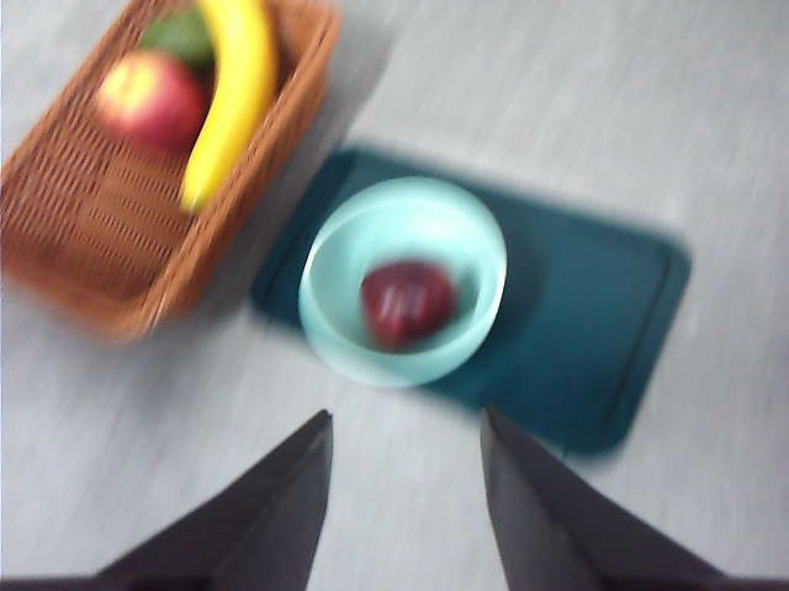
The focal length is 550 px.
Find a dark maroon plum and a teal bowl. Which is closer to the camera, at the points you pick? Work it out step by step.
Dark maroon plum: pixel (407, 294), depth ≈ 31.4 cm
Teal bowl: pixel (432, 221), depth ≈ 36.0 cm
Compare the depths: 31.4 < 36.0
Closer to the camera: dark maroon plum
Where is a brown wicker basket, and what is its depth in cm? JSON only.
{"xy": [100, 239], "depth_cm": 43.8}
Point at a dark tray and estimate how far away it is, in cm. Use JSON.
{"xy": [593, 289], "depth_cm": 35.4}
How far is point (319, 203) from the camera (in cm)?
41.9
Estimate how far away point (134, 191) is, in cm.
44.7
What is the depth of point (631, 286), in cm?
35.0
